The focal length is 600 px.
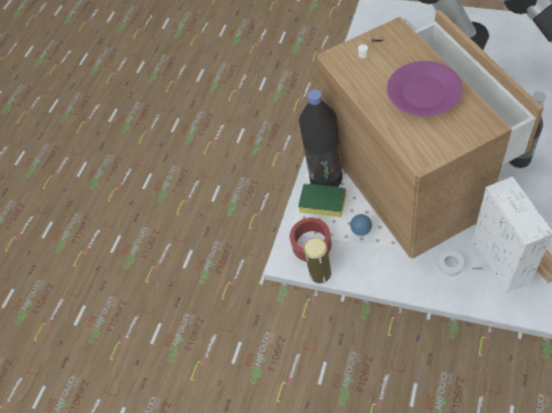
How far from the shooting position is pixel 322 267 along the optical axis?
52.71 inches

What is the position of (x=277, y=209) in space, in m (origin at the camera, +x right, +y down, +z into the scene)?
(0.007, 0.014, 2.346)

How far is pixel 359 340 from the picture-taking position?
1999mm

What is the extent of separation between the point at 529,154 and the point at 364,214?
0.44m

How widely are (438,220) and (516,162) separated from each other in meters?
0.34

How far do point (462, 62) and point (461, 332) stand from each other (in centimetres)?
98.1

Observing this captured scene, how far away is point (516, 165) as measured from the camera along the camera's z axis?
1.49 m

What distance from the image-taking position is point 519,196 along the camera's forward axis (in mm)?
1193

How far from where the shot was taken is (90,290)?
2275 millimetres

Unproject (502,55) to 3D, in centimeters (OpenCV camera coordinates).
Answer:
(66.6, -44.5, 171.9)

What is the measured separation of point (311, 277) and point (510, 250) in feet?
1.49

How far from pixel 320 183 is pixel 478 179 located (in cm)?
41.9

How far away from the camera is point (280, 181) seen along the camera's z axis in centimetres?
242.0

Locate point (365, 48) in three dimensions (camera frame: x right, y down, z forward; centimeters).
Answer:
(19.9, -34.8, 131.5)

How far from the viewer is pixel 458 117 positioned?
1.20 m

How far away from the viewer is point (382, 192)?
4.471ft

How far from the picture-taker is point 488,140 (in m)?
1.15
